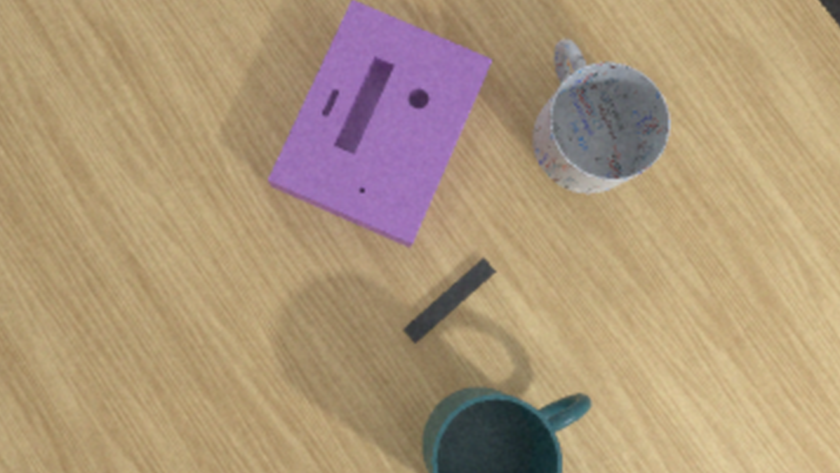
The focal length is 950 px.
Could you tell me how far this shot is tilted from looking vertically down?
7°
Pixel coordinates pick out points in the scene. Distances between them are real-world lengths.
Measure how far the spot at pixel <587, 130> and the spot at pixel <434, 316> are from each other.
0.182 metres
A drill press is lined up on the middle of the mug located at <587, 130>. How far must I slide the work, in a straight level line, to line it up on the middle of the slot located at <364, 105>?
0.169 metres
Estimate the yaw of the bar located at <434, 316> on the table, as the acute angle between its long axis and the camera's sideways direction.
41°
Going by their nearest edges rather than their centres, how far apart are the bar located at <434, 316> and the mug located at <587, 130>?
0.079 metres
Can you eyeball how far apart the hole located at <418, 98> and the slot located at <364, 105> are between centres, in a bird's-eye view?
0.040 metres
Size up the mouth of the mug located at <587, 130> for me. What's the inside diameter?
0.081 metres
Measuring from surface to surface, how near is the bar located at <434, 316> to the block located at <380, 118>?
0.041 metres
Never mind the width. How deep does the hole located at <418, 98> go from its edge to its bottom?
0.020 metres
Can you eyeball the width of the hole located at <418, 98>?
0.015 metres
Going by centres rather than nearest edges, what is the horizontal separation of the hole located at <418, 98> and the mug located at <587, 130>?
0.131 metres
